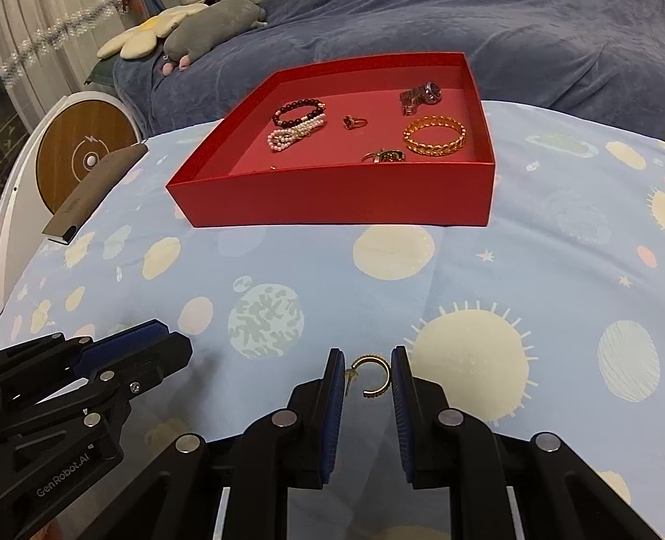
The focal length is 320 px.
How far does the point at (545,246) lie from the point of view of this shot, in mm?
168 mm.

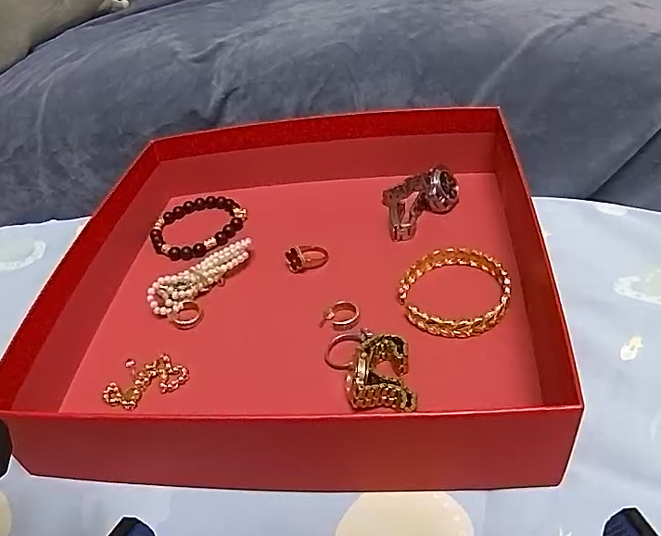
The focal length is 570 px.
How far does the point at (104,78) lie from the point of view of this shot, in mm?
830 mm.

